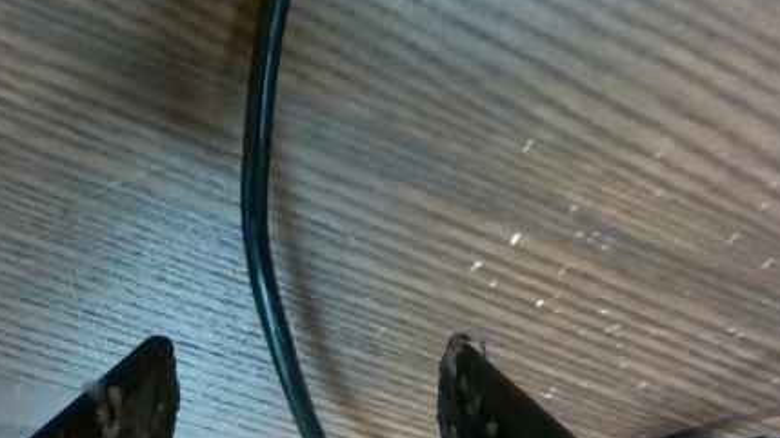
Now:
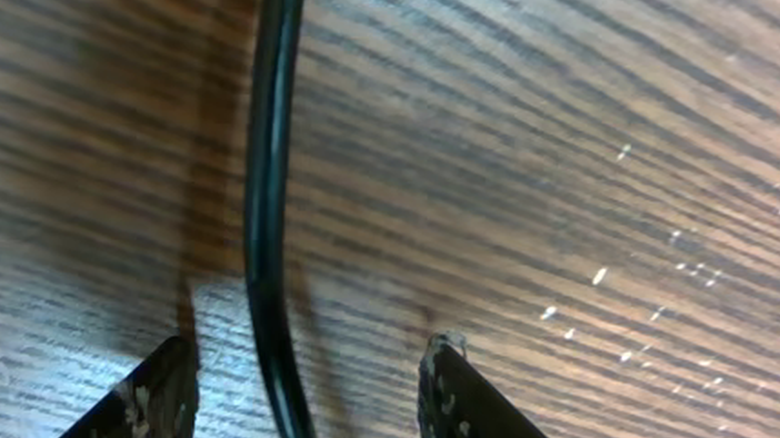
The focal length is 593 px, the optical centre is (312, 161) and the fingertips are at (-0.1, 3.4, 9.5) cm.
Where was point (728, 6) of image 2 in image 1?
[602, 39]
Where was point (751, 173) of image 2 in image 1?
[631, 163]
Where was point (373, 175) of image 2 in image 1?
[338, 157]
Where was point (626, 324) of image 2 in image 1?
[538, 277]
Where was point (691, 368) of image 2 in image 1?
[593, 315]
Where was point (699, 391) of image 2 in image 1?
[601, 334]
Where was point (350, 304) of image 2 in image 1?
[324, 253]
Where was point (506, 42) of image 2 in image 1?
[435, 64]
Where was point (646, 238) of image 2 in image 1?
[550, 211]
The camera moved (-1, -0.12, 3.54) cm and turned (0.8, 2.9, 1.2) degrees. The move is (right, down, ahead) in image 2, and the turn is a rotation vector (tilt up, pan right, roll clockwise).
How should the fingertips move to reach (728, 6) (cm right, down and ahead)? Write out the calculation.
Same point in image 1: (602, 39)
Lens distortion: small
With the camera's turn undone = (602, 39) rotated by (-0.8, -2.9, -1.2) degrees = (562, 45)
Disparity in x = 562 − 728 = -166 px
Pixels from centre = 562 − 312 = 250 px
Depth = (focal length × move right − pixels from centre × move ahead) / disparity = (593 × (-1) − 250 × 3.54) / (-166) = (-593 − 885) / (-166) = -1478 / (-166) = 8.9 cm
Right of the camera = (x − centre x) × depth / focal length = (728 − 312) × 8.9 / 593 = 6.2 cm
Down from the camera = (y − centre y) × depth / focal length = (6 − 161) × 8.9 / 593 = -2.3 cm
From the fingertips = (right, down, depth) − fingertips = (6.2, -2.3, 8.9) − (-0.1, 3.4, 9.5) = (6.3, -5.7, -0.6) cm
Between the fingers? no
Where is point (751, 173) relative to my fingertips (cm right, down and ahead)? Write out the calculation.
Same point in image 1: (631, 163)
Lens distortion: small
With the camera's turn undone = (631, 163) rotated by (-0.8, -2.9, -1.2) degrees = (593, 165)
Disparity in x = 593 − 751 = -158 px
Pixels from centre = 593 − 312 = 281 px
Depth = (focal length × move right − pixels from centre × move ahead) / disparity = (593 × (-1) − 281 × 3.54) / (-158) = (-593 − 994.74) / (-158) = -1587.74 / (-158) = 10.0 cm
Right of the camera = (x − centre x) × depth / focal length = (751 − 312) × 10.0 / 593 = 7.4 cm
Down from the camera = (y − centre y) × depth / focal length = (173 − 161) × 10.0 / 593 = 0.2 cm
From the fingertips = (right, down, depth) − fingertips = (7.4, 0.2, 10.0) − (-0.1, 3.4, 9.5) = (7.5, -3.2, 0.5) cm
Between the fingers? no
